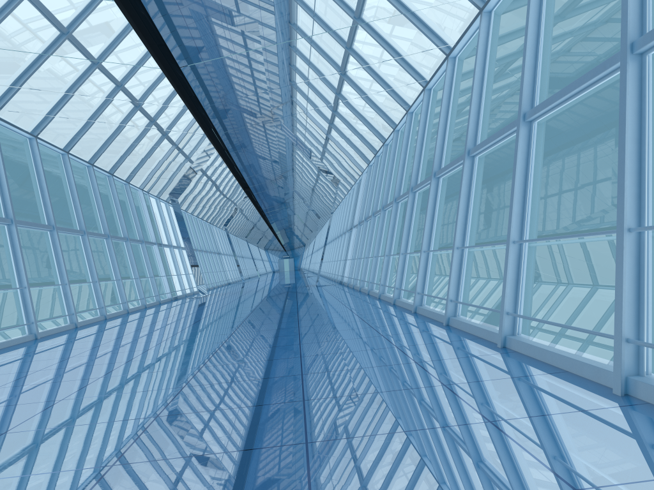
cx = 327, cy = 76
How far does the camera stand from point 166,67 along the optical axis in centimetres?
764

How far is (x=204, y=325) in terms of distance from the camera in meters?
10.0

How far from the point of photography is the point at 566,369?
3976 millimetres

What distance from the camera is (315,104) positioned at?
36.2ft

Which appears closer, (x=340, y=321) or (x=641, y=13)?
(x=641, y=13)

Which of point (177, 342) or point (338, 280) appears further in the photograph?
point (338, 280)

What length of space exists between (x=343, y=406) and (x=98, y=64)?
555 centimetres

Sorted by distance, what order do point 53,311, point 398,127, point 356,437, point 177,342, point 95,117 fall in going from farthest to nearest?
point 53,311 > point 398,127 > point 95,117 > point 177,342 > point 356,437

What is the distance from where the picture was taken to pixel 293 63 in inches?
331

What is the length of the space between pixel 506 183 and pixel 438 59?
20473 mm

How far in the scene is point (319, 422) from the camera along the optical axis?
10.6 ft

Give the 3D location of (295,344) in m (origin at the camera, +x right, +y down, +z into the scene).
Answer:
(-0.38, 3.24, 6.55)

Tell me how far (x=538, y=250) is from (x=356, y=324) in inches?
923

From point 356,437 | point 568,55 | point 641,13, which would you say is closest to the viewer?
point 356,437

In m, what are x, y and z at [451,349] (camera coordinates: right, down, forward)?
(1.21, 2.65, 5.24)

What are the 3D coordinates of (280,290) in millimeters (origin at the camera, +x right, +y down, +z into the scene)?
(-1879, 8574, 21647)

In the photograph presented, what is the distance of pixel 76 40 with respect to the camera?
6.61 meters

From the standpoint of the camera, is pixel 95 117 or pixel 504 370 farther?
pixel 95 117

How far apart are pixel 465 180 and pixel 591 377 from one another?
406 cm

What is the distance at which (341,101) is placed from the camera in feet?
37.2

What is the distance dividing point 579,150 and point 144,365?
3458cm

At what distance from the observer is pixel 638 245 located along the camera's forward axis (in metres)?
3.56

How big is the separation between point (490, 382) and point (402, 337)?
267cm
